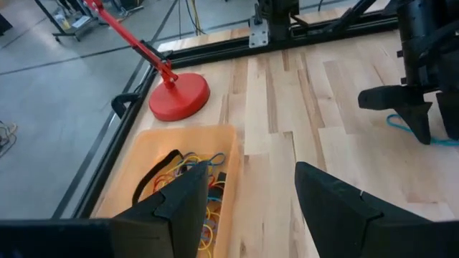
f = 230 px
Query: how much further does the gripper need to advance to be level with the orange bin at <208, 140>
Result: roughly 28.5 cm
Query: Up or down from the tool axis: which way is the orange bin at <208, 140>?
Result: down
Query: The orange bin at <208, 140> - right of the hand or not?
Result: no
